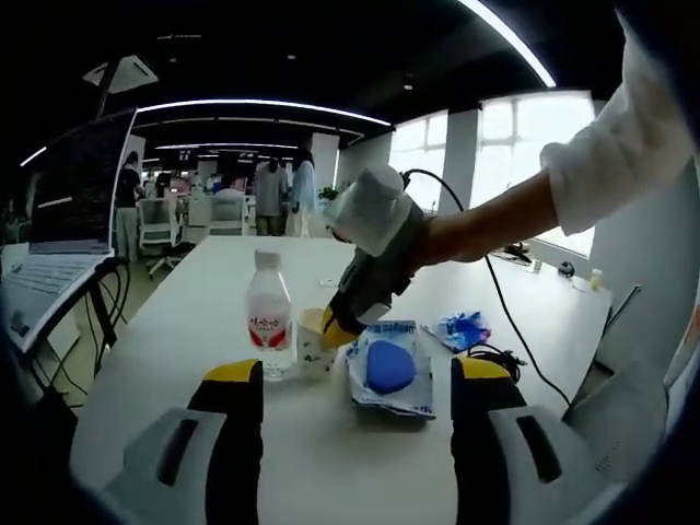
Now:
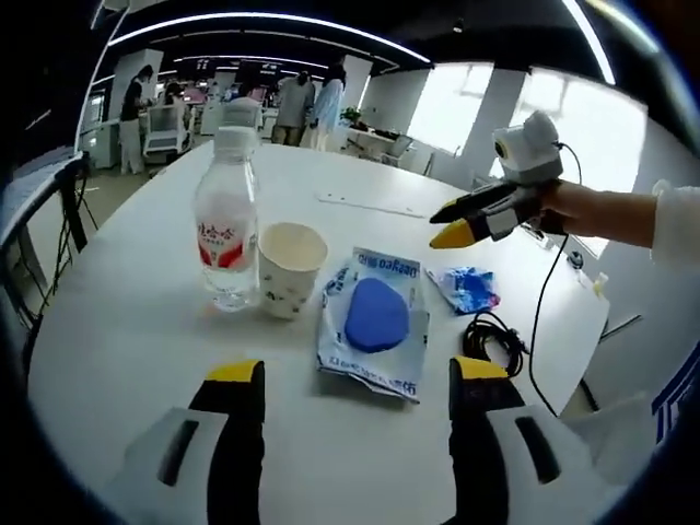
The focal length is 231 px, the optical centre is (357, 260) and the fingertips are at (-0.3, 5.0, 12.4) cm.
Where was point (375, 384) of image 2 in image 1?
[399, 409]
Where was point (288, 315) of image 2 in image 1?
[322, 375]
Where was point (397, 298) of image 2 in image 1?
[402, 351]
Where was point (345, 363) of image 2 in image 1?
[373, 400]
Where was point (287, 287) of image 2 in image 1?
[321, 353]
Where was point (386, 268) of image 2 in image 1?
[389, 331]
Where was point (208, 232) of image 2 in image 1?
[260, 322]
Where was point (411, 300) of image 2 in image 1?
[414, 350]
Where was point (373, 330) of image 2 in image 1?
[389, 375]
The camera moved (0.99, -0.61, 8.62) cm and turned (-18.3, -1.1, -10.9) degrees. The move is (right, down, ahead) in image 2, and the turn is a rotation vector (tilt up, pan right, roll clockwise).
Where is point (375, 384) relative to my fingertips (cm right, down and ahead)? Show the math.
Same point in image 1: (399, 409)
Lens distortion: too large to triangulate
Estimated depth ≈ 18.1 cm
Right of the camera ≈ 1.6 cm
Down from the camera ≈ 10.9 cm
Offset = (right, down, depth) − fingertips = (1.6, 10.9, 18.1) − (-0.3, 5.0, 12.4) = (1.9, 5.9, 5.7) cm
Between the fingers? no
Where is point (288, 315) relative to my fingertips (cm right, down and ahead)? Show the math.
Same point in image 1: (322, 375)
Lens distortion: too large to triangulate
Estimated depth ≈ 22.1 cm
Right of the camera ≈ -7.0 cm
Down from the camera ≈ 5.6 cm
Offset = (right, down, depth) − fingertips = (-7.0, 5.6, 22.1) − (-0.3, 5.0, 12.4) = (-6.7, 0.6, 9.7) cm
Between the fingers? no
